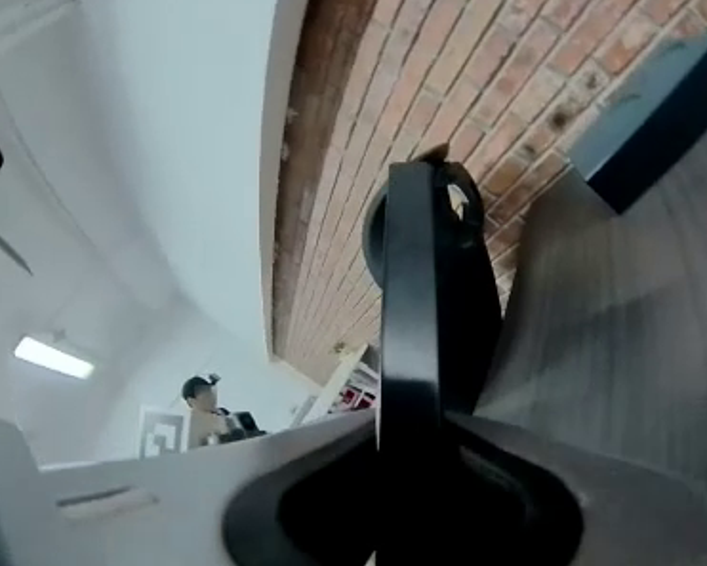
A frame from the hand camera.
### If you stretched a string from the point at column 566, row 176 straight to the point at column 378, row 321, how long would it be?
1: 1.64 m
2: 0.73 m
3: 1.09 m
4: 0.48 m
3

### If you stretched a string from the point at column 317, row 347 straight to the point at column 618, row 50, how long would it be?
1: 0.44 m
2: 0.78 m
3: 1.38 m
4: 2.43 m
4

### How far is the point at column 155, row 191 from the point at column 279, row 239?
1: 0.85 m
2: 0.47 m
1

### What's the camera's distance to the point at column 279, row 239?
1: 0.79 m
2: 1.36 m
2

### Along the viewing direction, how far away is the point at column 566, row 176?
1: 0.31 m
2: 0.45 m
2

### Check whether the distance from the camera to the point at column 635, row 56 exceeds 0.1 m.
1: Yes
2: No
1

